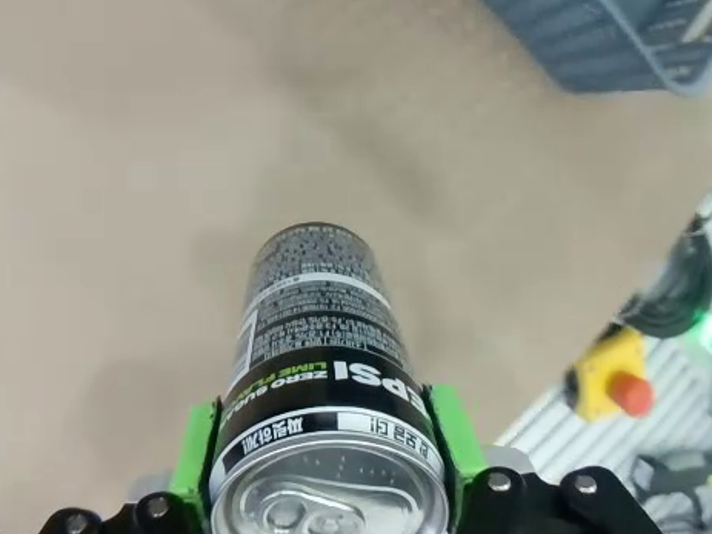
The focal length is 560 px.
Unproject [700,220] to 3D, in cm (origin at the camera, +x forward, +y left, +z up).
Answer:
(53.6, -38.2, 4.7)

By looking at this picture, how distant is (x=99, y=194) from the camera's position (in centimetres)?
33.8

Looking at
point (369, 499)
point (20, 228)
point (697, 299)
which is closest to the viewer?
point (369, 499)

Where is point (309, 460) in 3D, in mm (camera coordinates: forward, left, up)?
(104, 8, -38)

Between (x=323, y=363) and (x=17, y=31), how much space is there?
1.128ft

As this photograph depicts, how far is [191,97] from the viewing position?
33.8 cm

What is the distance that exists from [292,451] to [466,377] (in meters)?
0.315

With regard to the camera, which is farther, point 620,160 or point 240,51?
point 620,160

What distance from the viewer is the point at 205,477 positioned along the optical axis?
112 mm

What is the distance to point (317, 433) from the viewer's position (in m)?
0.104

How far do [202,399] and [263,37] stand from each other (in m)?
0.249

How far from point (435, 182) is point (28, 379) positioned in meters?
0.322

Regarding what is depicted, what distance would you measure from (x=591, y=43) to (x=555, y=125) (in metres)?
0.097

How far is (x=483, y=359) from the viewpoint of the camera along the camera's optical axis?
0.400 metres

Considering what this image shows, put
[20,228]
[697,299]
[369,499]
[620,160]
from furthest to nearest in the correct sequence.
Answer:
[697,299], [620,160], [20,228], [369,499]

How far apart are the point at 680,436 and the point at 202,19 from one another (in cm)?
70.0

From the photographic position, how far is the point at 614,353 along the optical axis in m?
0.512

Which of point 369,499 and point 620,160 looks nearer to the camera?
point 369,499

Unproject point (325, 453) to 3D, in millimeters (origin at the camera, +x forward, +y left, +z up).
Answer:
(104, 5, -36)

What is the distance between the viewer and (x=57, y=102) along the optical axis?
32.4 centimetres

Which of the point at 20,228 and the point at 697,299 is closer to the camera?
the point at 20,228

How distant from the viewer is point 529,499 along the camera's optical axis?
0.336 feet

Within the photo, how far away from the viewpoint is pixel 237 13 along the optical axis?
0.334 meters
